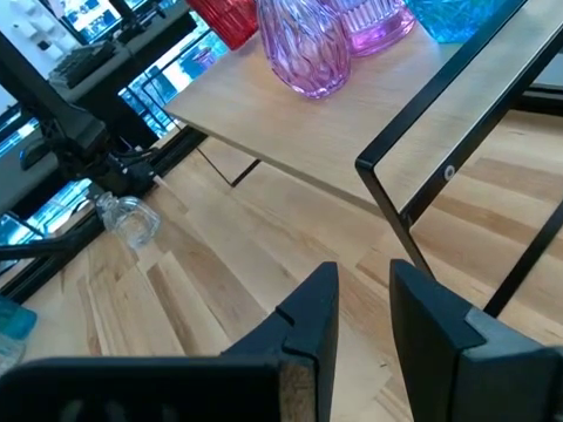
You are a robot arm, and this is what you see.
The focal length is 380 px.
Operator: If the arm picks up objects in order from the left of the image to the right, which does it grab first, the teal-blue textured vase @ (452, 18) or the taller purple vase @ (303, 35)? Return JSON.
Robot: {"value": "the taller purple vase"}
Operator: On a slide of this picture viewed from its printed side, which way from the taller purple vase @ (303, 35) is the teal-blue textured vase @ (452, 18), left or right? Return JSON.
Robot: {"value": "right"}
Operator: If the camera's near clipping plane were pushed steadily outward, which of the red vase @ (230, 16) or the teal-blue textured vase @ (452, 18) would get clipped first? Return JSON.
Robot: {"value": "the teal-blue textured vase"}
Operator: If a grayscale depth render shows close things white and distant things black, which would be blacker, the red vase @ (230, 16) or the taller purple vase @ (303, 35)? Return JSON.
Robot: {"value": "the red vase"}
